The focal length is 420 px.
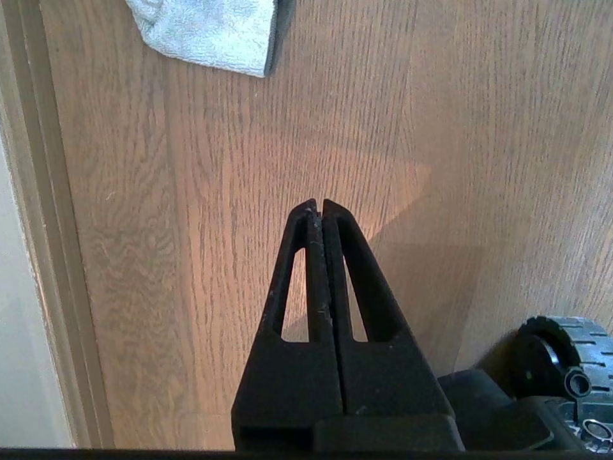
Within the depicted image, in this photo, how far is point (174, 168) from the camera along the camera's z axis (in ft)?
1.54

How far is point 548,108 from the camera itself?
1.518 ft

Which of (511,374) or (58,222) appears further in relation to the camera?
(511,374)

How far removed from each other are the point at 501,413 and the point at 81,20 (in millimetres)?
559

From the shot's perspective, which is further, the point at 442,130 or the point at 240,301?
the point at 240,301

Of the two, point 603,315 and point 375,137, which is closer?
point 375,137

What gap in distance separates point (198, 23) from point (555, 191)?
43.5 centimetres

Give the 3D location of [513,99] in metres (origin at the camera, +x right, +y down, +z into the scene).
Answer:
(0.220, -0.139, 0.457)

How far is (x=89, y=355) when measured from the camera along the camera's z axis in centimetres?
54.1

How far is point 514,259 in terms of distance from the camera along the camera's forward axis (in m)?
0.53

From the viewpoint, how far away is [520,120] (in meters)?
0.47

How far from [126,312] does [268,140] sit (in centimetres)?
29.9

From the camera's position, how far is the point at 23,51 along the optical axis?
37.9 cm

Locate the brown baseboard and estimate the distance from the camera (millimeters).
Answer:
(41, 224), 422 millimeters

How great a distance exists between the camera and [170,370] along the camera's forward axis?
1.914 feet

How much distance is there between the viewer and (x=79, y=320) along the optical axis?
50.8 cm

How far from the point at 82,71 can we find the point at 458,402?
53.8 centimetres

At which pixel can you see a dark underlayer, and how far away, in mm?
(283, 19), 417 mm

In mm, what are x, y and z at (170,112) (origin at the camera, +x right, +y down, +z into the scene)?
(-148, -127, 446)
